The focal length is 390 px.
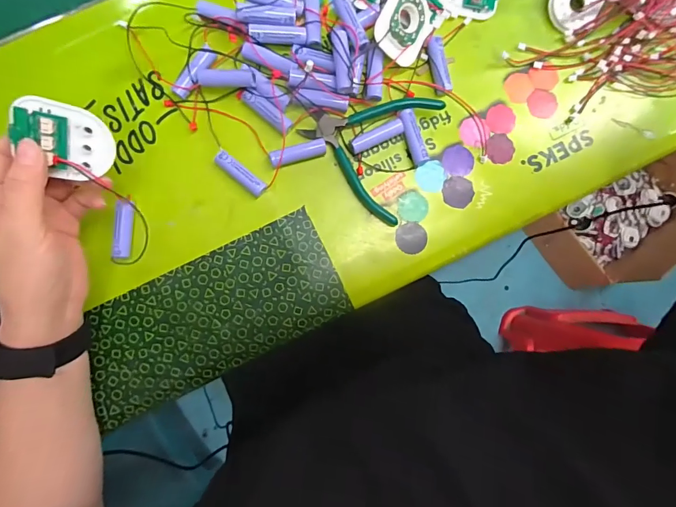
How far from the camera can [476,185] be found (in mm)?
360

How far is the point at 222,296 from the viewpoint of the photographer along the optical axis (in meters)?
0.347

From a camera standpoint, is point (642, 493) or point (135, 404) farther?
point (135, 404)

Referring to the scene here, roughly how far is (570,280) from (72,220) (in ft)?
3.688

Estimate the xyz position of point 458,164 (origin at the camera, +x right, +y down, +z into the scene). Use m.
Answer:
(0.112, -0.083, 0.361)

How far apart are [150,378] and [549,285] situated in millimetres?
1056

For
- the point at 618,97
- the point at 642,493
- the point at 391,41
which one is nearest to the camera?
the point at 642,493

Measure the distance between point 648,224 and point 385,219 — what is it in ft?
3.474

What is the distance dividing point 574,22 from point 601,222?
33.07 inches

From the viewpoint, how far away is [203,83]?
1.121 ft

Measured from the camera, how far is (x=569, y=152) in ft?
1.195

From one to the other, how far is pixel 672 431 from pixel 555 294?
100.5cm

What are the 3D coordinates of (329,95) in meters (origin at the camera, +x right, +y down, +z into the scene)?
(-0.008, -0.138, 0.341)

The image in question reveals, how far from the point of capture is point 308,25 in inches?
13.48

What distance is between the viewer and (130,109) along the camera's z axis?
34.7 centimetres

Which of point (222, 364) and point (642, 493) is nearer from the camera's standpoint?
point (642, 493)

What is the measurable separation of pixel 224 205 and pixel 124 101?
12.7 centimetres

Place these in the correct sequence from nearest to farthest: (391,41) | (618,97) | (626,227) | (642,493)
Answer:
(642,493), (391,41), (618,97), (626,227)

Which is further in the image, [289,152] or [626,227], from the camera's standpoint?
[626,227]

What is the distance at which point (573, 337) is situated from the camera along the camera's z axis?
0.942m

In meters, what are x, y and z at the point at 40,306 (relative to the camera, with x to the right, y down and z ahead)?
(-0.191, 0.034, 0.250)

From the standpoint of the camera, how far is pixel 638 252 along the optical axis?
3.393ft

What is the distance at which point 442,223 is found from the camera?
35.6 cm
